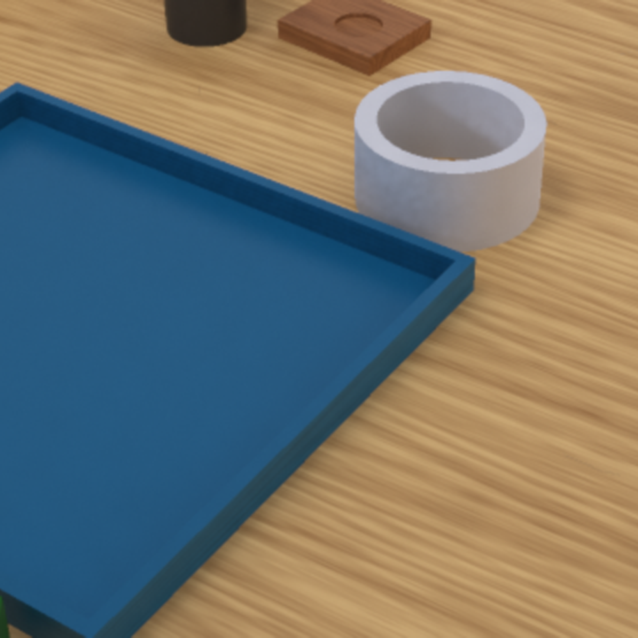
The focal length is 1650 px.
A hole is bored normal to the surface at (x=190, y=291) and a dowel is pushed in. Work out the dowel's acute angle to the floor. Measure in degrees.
90°
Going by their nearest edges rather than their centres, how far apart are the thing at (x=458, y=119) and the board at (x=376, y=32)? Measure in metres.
0.082 meters
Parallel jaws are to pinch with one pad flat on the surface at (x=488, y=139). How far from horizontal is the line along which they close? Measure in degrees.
0°
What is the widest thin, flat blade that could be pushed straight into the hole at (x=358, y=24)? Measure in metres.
0.030 meters
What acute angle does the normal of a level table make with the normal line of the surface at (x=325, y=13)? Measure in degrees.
1°
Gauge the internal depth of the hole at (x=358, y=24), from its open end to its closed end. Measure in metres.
0.003 meters
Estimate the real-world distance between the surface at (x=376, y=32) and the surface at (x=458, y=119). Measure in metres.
0.130 meters
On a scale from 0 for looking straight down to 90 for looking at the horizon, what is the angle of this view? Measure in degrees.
51°
